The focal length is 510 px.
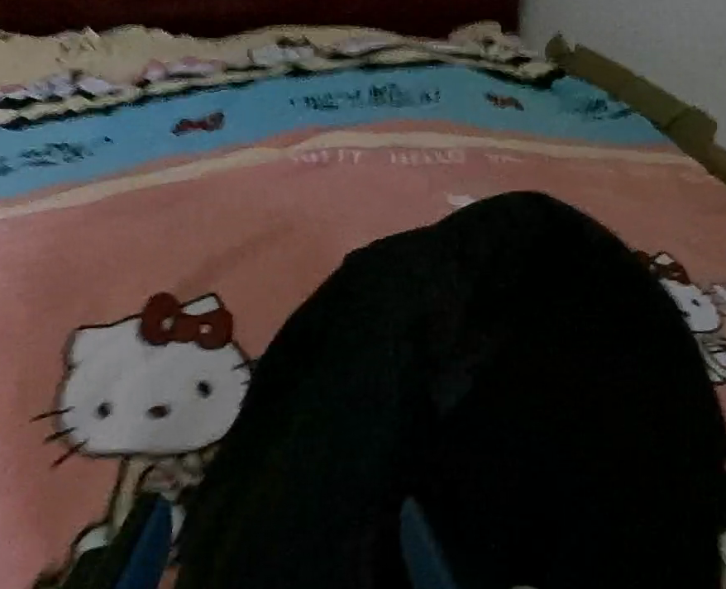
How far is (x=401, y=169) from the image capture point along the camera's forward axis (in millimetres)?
602

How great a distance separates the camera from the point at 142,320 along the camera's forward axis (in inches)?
13.95

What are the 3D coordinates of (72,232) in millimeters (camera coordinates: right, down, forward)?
(-280, -69, 436)

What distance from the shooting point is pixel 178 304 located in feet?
1.230

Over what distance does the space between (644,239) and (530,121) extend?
34.4cm

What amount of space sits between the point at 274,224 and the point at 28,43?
837 mm

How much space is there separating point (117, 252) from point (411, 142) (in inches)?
16.47

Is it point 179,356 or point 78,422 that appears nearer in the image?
point 78,422

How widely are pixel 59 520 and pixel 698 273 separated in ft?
2.295

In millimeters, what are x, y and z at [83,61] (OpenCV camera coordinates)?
(-530, -493, 830)

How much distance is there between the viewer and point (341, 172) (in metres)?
0.576

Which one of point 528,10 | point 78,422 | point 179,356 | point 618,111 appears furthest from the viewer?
point 528,10

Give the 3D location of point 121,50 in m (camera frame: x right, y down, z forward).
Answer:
(-0.458, -0.512, 0.854)

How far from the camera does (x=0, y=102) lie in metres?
0.690

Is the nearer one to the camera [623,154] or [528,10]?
[623,154]

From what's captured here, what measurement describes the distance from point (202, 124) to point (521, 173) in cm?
44.2

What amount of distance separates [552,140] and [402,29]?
1.941 feet

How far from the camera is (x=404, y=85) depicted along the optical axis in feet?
2.769

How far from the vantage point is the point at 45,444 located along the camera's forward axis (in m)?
0.257

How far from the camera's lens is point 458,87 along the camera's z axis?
87.6cm

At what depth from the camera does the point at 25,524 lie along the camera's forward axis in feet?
0.694

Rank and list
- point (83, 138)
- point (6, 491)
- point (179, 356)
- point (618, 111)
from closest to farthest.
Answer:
1. point (6, 491)
2. point (179, 356)
3. point (83, 138)
4. point (618, 111)

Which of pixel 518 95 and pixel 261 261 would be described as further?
pixel 518 95
